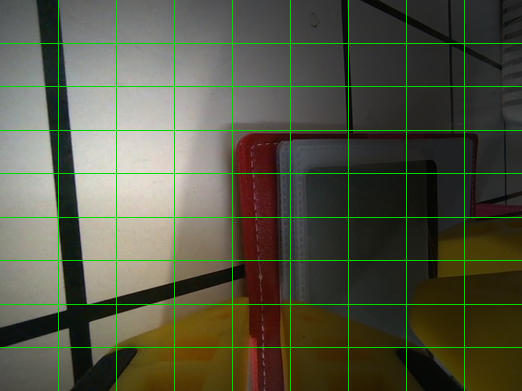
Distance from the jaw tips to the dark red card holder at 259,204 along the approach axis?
1.2cm

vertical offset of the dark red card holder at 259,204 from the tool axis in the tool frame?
3.0cm up

